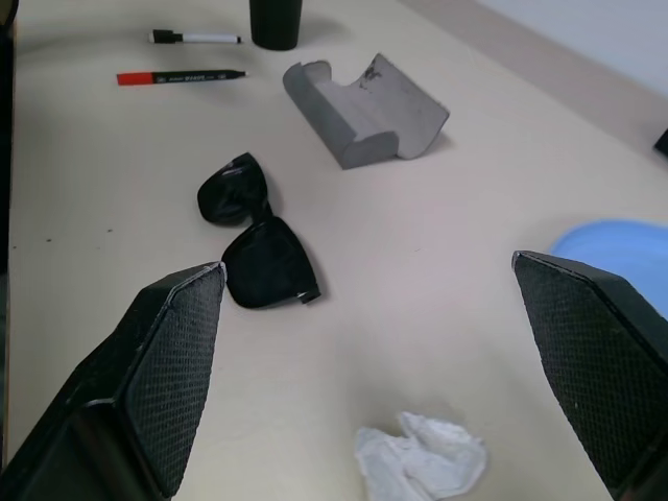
1. Work out how far the surface at 224,157 is from the surface at 330,434. Roughly is fine.
24 cm
2. The surface at 224,157 or the surface at 237,84, which one's closer?
the surface at 224,157
3. the depth at the surface at 145,306? Roughly is fine.
7 cm
4. Work out which of the surface at 634,457 and the surface at 330,434 is closer to the camera.
the surface at 634,457
